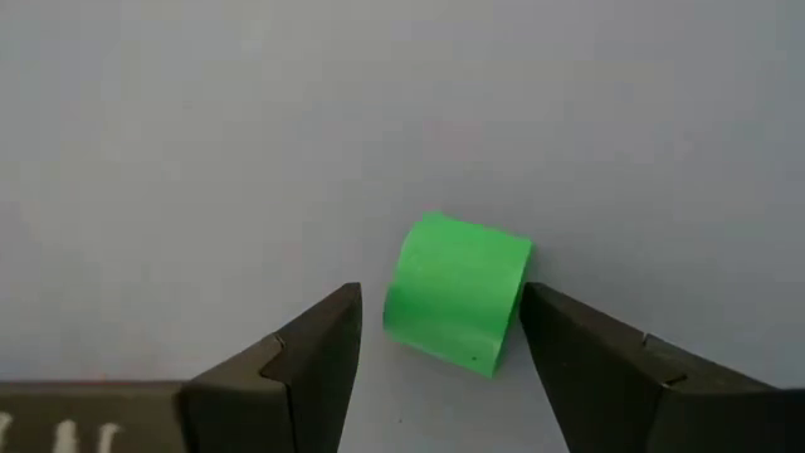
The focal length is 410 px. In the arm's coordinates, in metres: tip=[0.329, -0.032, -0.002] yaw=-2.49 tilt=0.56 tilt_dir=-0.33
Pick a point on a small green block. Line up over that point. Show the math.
Small green block: pixel (455, 292)
Going straight down, the gripper lands at: (442, 297)
Gap right in the picture: about 0.006 m
Gap up in the picture: about 0.002 m
Picture right, in the arm's axes = (cos(yaw), sin(yaw)) = (cos(-2.49), sin(-2.49)) = (-0.795, -0.606)
Picture up, in the arm's axes = (-sin(yaw), cos(yaw)) = (0.606, -0.795)
Move = gap right * picture right + gap up * picture up = 0.006 * (-0.795, -0.606) + 0.002 * (0.606, -0.795) = (-0.004, -0.005) m
Target = tip + move = (0.329, -0.032) + (-0.004, -0.005) = (0.325, -0.037) m
Length of the move = sqrt((-0.004)^2 + (-0.005)^2) = 0.006 m
Lined up already (within 0.02 m)? 0.006 < 0.02, so yes
